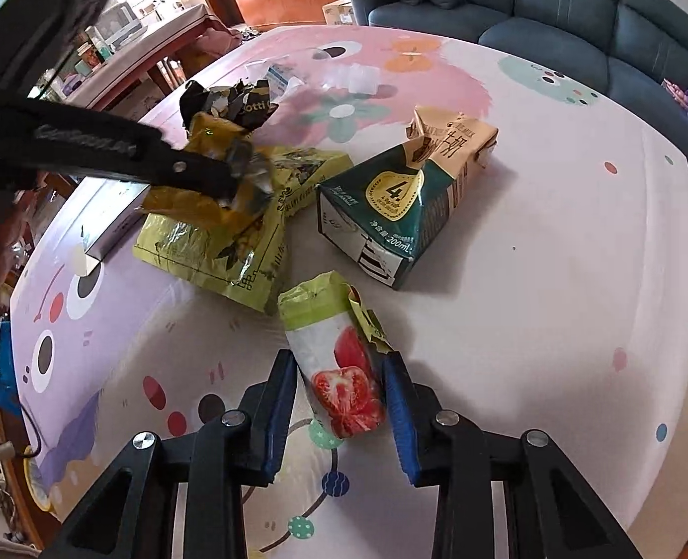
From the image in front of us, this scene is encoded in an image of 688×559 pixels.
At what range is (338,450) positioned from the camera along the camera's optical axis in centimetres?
13.2

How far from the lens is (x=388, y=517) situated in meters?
0.113

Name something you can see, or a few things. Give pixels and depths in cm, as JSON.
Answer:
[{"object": "orange bag", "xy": [213, 134], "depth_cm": 15.5}, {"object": "yellow-green bag", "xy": [235, 243], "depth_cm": 17.4}, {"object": "small strawberry-print carton", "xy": [344, 372], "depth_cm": 10.9}]

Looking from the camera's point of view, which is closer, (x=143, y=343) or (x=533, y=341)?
(x=533, y=341)

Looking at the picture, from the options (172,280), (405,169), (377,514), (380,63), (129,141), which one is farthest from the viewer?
(380,63)

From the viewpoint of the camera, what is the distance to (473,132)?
6.32 inches

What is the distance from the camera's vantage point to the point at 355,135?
222 mm

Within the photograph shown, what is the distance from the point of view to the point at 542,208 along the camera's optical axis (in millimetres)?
168

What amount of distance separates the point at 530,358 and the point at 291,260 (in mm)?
148

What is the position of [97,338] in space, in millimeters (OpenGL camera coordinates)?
(-200, -48, -184)

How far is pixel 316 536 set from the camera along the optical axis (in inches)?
4.37

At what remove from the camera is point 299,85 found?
269 mm

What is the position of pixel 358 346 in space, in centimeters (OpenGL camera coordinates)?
(0.6, -2.5, -11.2)

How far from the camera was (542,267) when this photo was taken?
0.152 meters

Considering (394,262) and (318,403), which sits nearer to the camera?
(318,403)

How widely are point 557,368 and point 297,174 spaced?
7.63 inches

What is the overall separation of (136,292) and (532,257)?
27.4 centimetres

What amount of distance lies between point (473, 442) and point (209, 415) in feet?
0.469
